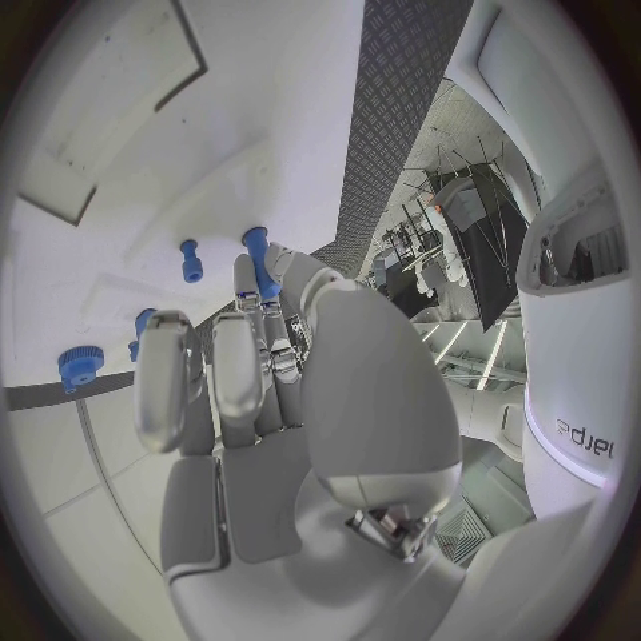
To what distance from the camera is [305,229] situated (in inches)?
6.70

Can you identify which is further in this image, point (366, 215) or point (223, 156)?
point (366, 215)

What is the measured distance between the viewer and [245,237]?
12.4 centimetres

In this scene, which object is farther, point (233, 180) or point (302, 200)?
point (302, 200)

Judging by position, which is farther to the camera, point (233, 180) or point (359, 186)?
point (359, 186)

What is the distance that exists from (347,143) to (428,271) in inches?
82.22

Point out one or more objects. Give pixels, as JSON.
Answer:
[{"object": "small blue peg", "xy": [257, 261]}]

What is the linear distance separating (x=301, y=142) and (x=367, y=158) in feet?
0.22

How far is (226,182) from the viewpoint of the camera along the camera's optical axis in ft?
0.25

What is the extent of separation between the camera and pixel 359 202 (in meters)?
0.18

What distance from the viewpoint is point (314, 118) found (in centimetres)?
7.2

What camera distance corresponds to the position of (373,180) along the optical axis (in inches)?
5.85

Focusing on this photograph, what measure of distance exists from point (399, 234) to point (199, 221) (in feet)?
7.00

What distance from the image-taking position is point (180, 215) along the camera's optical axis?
0.08 meters

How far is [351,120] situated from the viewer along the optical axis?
0.269 feet

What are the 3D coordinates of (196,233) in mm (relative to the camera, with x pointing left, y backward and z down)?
(73, -93, -43)

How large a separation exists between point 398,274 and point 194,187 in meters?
2.48

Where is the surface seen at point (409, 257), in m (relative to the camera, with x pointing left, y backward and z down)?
(-1.132, -1.911, -0.594)
